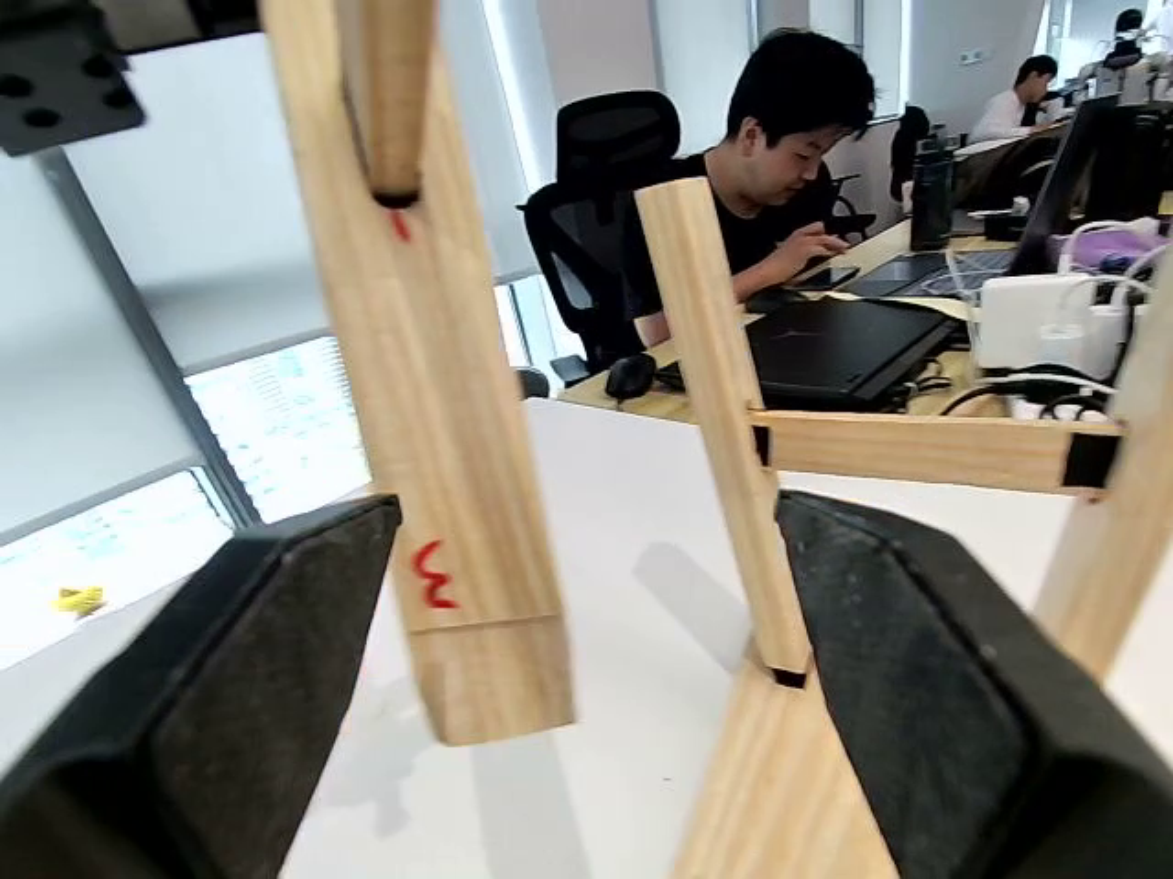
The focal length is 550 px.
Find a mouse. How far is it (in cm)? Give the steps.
Position in the image: (633, 374)
Edges: (607, 377), (653, 377)
Size in the image = 653 - 607 = 46 px
Physical size ≈ 5.8 cm
Depth = focal length × physical size / size in the image = 550 × 5.8 / 46 = 69.3 cm
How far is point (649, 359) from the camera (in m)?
0.725
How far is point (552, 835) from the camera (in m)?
0.237
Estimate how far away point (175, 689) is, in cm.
5.1
